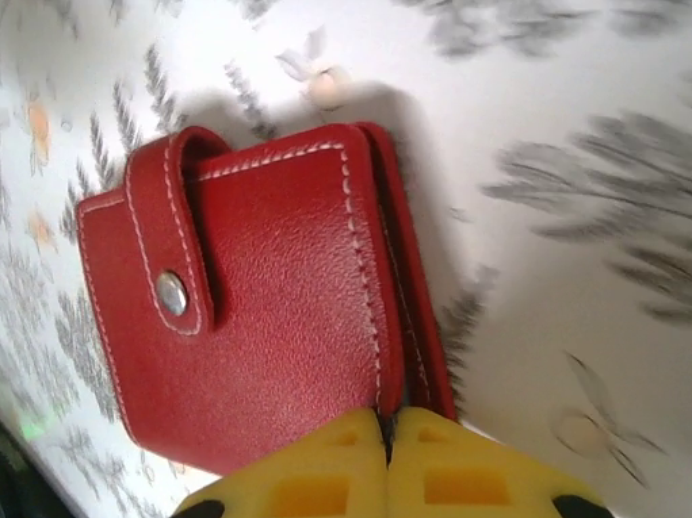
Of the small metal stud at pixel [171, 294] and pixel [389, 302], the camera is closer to pixel [389, 302].
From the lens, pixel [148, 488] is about 211 millimeters away.
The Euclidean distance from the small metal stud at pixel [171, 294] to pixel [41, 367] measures 172 millimeters.
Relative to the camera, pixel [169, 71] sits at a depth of 125 millimeters.
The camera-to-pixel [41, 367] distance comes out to 248 millimeters.
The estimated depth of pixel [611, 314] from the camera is 76 millimeters.
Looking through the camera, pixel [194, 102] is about 122 millimeters away.
